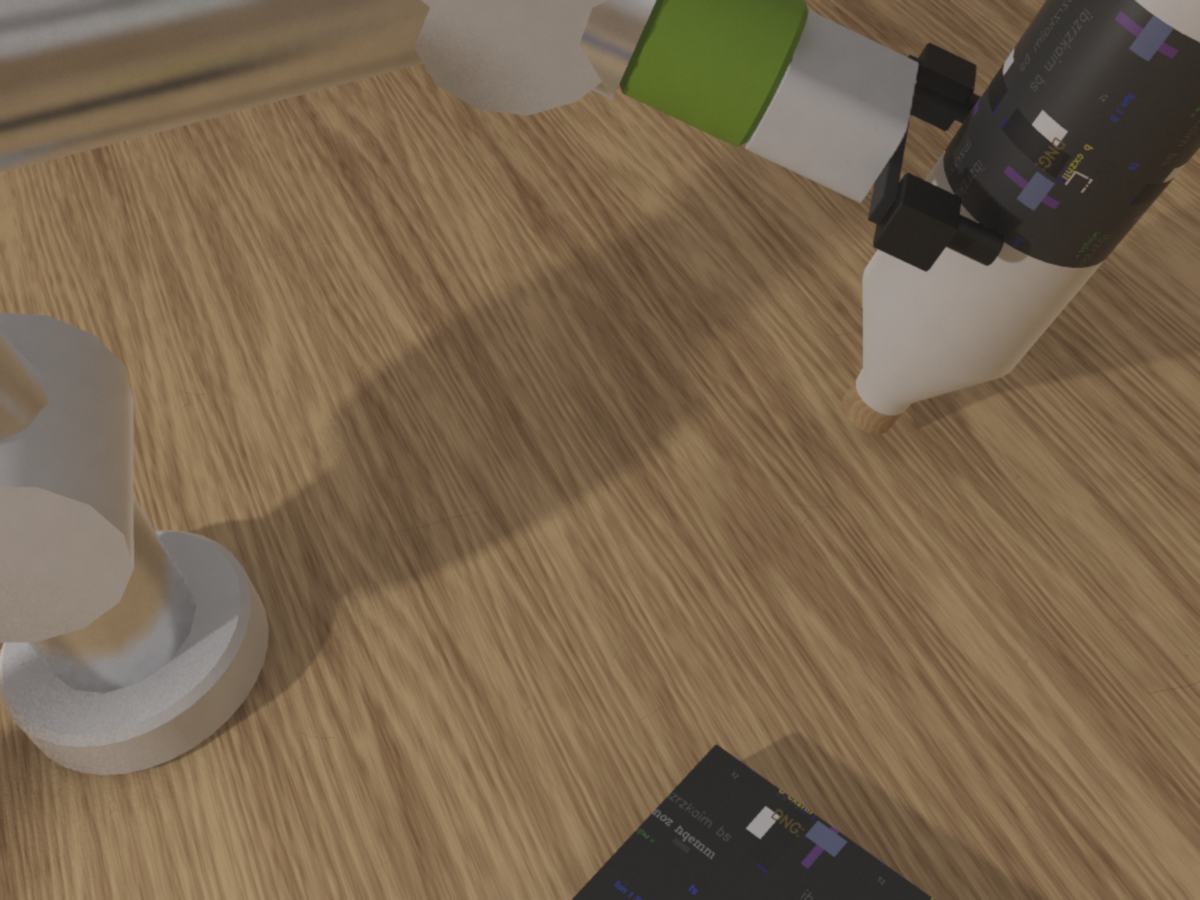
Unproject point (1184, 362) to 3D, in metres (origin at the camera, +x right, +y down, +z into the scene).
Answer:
(0.316, -0.047, 0.776)

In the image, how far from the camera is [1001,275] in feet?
2.082

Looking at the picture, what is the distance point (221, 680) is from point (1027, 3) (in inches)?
28.70

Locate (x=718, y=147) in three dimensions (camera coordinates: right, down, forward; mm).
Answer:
(80, -205, 972)

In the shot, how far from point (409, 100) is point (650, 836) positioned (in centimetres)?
64.8

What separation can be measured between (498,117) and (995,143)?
50.5cm

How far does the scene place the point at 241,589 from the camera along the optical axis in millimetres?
733

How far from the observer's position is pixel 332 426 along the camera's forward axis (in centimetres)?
85.2

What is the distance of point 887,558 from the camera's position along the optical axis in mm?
722

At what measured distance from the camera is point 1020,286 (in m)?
0.637

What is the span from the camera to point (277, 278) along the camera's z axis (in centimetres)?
95.6

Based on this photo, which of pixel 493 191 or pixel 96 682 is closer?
pixel 96 682

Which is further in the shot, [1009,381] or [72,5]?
[1009,381]

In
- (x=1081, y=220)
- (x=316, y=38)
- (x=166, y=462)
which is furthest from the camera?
(x=166, y=462)

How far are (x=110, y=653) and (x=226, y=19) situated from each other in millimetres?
309

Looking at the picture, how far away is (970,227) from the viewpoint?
610 millimetres

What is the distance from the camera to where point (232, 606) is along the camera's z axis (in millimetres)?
726

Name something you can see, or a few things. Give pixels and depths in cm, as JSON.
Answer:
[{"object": "bottle", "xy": [1039, 187], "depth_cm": 60.2}]
